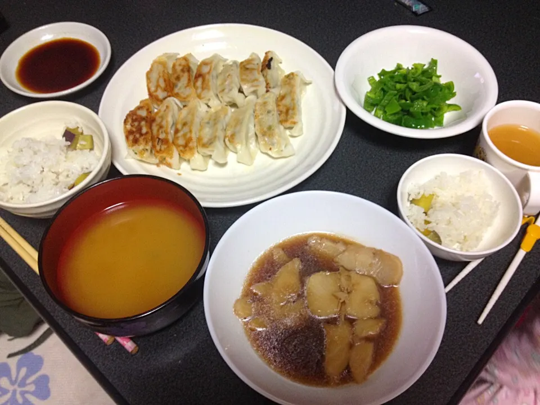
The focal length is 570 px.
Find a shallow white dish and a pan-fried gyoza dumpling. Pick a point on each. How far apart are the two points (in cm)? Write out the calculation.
Shallow white dish: at (234, 174), depth ≈ 58.8 cm
Pan-fried gyoza dumpling: at (166, 133), depth ≈ 59.5 cm
Difference across the image ≈ 8.4 cm
Depth difference = 59.5 - 58.8 = 0.7 cm
Straight-line distance = √(difference across the image² + depth difference²) = √(8.4² + 0.7²) = 8.4 cm
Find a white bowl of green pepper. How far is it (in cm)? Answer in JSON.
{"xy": [416, 81], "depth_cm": 60.5}
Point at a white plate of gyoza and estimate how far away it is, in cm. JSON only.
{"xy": [224, 113], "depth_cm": 61.9}
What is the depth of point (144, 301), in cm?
46.2
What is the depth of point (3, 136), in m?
0.59
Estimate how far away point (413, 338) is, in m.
0.46
